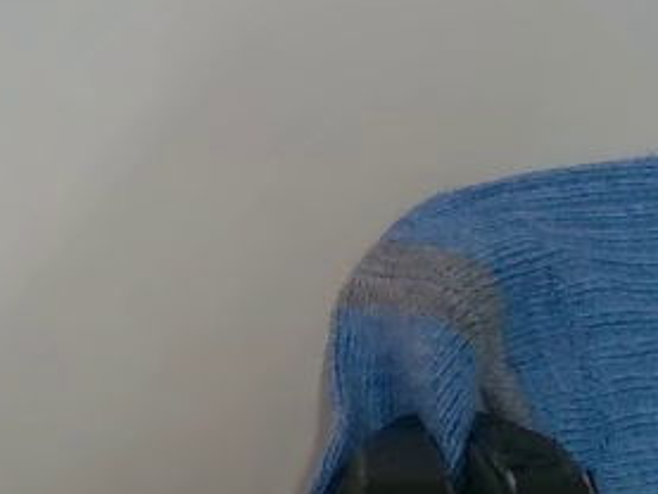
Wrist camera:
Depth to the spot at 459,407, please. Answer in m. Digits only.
0.089

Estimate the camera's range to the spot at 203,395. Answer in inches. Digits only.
4.3

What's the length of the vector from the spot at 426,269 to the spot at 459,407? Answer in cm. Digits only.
2.1

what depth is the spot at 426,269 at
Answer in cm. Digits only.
10.6

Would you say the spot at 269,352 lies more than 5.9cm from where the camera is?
Yes.

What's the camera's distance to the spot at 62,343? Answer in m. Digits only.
0.113

